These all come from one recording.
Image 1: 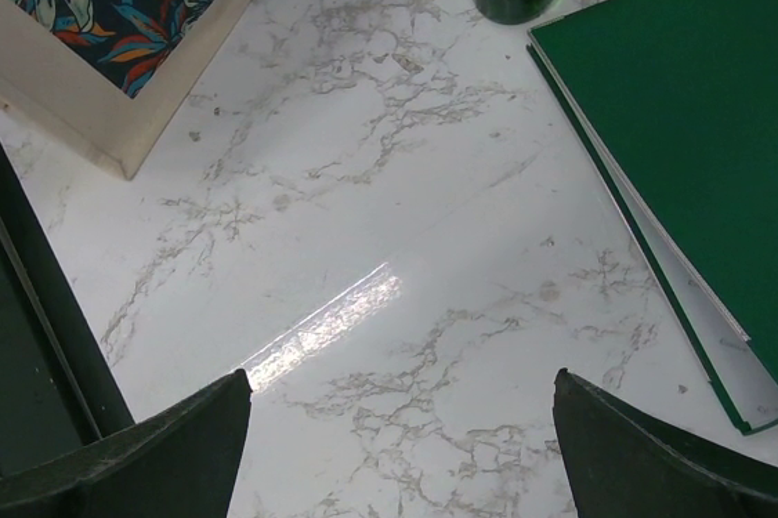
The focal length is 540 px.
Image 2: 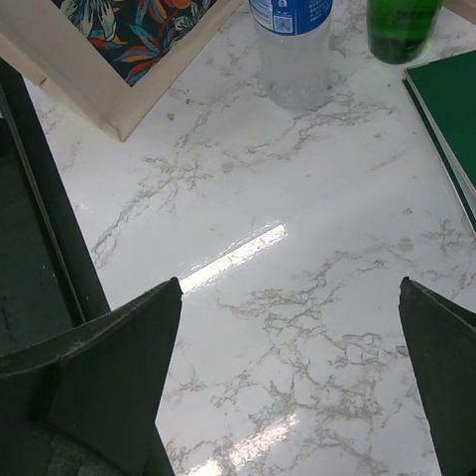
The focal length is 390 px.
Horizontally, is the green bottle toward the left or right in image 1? right
